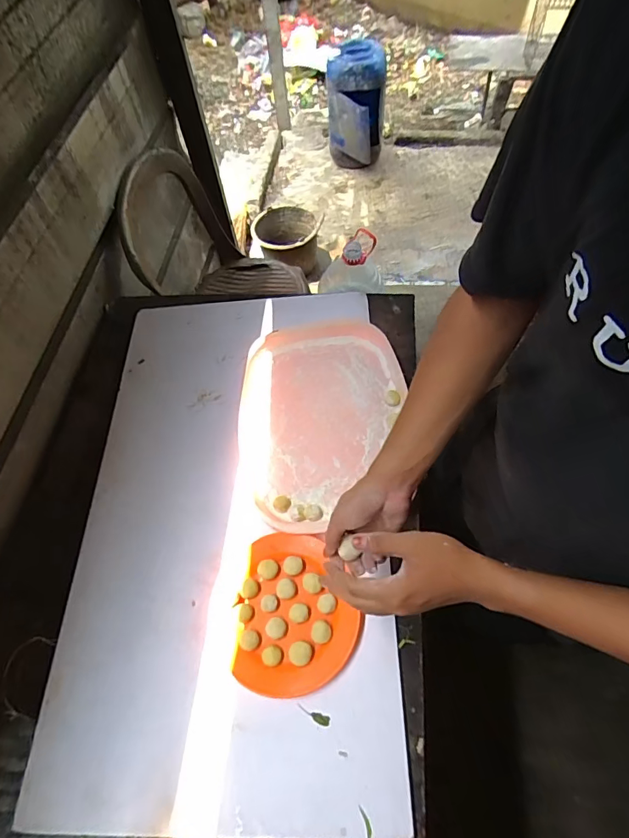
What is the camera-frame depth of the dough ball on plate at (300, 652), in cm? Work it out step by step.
Opposite edges: (300, 640), (300, 667)
True size parallel to the image plane ≈ 3.8 cm
Apparent size = 667 - 640 = 27 px
Focal length ≈ 440 px
Depth = focal length × true size / apparent size = 440 × 3.8 / 27 = 61.9 cm
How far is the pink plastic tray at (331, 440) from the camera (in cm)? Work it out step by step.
Opposite edges: (319, 323), (319, 534)
True size parallel to the image plane ≈ 38.8 cm
Apparent size = 534 - 323 = 211 px
Depth = focal length × true size / apparent size = 440 × 38.8 / 211 = 80.9 cm
